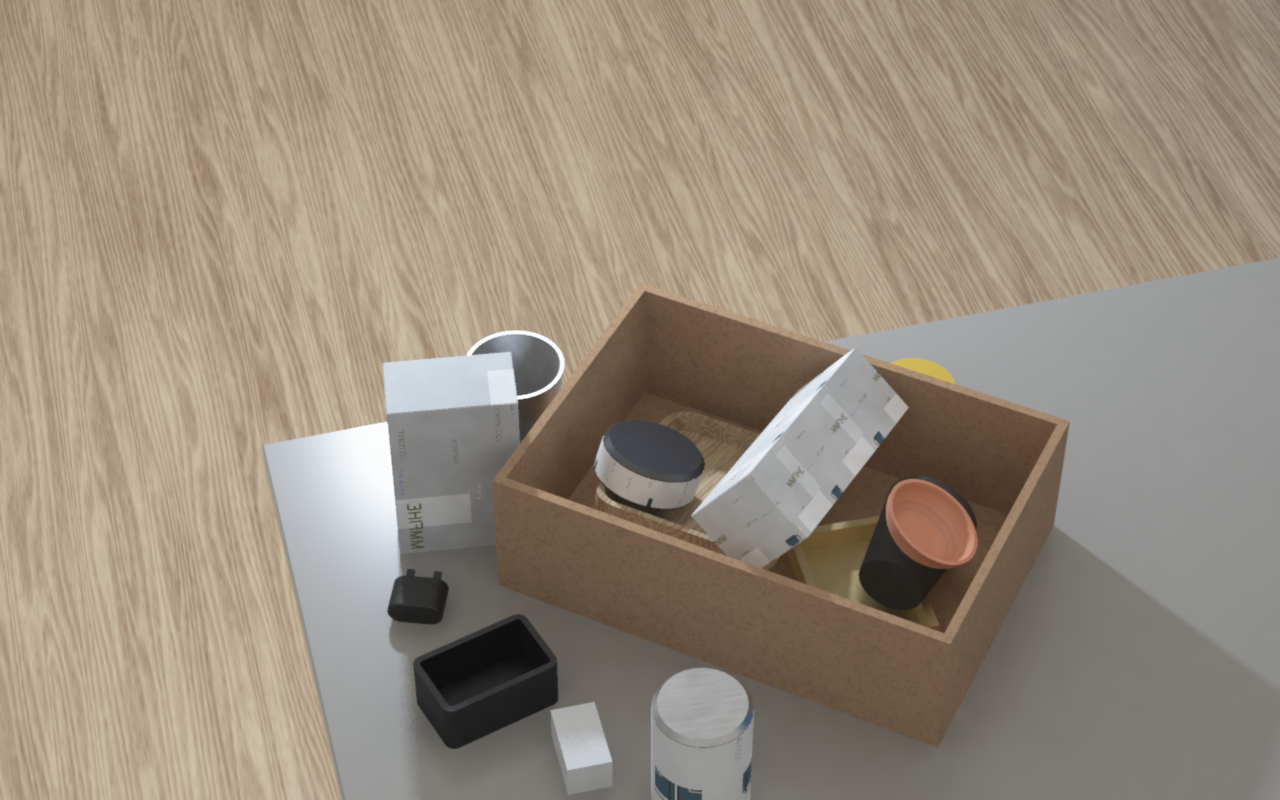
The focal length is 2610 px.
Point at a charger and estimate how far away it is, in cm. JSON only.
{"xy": [418, 598], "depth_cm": 206.6}
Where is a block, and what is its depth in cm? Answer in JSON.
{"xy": [581, 748], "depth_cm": 194.7}
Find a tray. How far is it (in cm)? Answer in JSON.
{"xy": [486, 681], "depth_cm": 202.9}
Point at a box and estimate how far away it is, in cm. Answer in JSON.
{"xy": [449, 446], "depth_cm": 205.3}
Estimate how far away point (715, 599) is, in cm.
199.2
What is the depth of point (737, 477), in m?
1.98
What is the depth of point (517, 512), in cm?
203.4
